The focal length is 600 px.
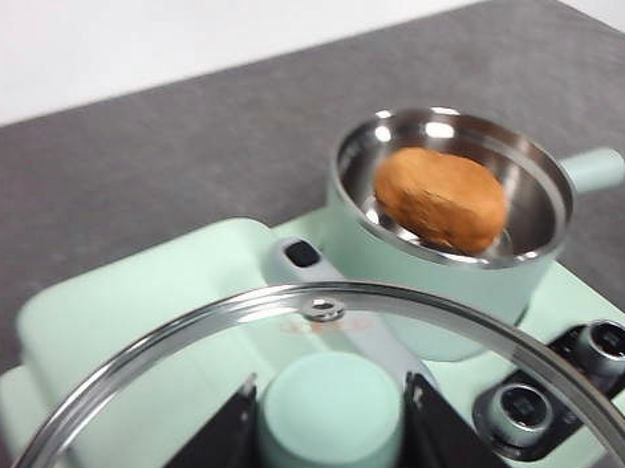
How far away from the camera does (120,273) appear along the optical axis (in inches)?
14.81

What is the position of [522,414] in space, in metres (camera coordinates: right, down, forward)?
(0.119, 0.102, 0.335)

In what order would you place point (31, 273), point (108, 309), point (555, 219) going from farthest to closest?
1. point (31, 273)
2. point (555, 219)
3. point (108, 309)

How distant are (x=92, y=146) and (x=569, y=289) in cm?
45.9

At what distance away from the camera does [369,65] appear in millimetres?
772

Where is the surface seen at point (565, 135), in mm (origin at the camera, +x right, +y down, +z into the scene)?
(293, -113, 693)

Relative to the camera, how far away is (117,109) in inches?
26.02

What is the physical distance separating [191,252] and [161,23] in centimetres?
36.8

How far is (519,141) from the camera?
42.5cm

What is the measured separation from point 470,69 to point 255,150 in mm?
337

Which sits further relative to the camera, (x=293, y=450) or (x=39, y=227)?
(x=39, y=227)

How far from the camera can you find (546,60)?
2.697ft

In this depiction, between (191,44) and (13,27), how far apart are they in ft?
0.611

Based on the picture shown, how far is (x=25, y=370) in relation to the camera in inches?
13.06

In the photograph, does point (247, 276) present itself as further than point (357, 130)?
No

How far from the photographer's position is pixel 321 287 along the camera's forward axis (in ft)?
0.620

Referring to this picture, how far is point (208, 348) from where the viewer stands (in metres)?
0.329

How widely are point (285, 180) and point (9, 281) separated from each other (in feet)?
0.832

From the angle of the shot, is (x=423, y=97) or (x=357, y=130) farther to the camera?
(x=423, y=97)

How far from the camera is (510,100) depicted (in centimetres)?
74.1

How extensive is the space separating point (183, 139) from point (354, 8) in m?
0.331

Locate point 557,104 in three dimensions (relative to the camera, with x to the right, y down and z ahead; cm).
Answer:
(30.2, -16.0, 74.2)

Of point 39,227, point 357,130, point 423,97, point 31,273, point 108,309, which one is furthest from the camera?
point 423,97
